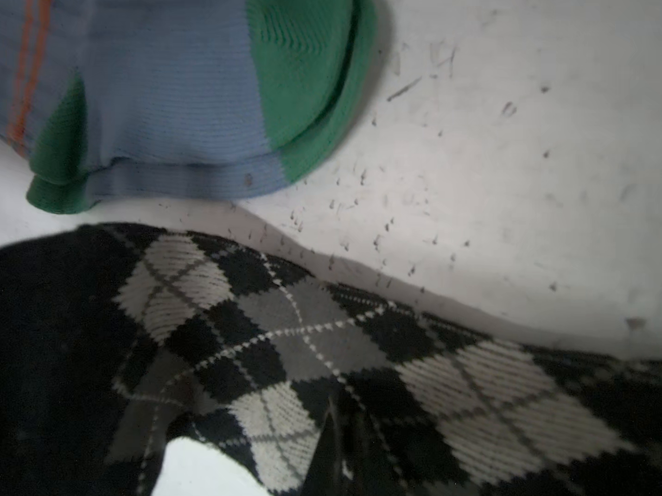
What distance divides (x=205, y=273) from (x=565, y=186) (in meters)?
0.113

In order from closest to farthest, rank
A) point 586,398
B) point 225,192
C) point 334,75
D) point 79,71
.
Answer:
point 586,398 < point 334,75 < point 225,192 < point 79,71

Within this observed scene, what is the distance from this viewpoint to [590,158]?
7.5 cm

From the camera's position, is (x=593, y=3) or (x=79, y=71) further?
(x=79, y=71)

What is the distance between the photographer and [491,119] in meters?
0.085

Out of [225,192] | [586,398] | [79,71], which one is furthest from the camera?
[79,71]

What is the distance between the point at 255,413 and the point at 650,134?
13.5cm

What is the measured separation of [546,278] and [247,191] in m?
0.099

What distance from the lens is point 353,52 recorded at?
8.9 cm

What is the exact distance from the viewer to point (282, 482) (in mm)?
104

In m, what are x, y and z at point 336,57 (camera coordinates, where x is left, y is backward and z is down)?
(-0.002, -0.088, -0.050)

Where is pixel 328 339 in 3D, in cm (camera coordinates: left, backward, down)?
(0.1, -9.6, 2.6)

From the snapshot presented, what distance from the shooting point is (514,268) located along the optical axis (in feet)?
0.273

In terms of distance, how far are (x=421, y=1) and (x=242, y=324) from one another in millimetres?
113

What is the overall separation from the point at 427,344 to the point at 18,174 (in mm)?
264

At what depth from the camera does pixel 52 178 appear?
0.159 meters

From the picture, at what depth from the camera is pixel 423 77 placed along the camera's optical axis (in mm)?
93

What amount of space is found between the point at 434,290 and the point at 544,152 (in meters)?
0.046

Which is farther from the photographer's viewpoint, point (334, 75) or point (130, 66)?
point (130, 66)

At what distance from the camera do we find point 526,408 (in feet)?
0.245

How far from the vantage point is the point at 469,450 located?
0.080 m

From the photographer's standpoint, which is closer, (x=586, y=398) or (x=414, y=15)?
(x=586, y=398)

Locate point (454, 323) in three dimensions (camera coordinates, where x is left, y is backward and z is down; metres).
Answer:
(-0.036, -0.089, 0.021)
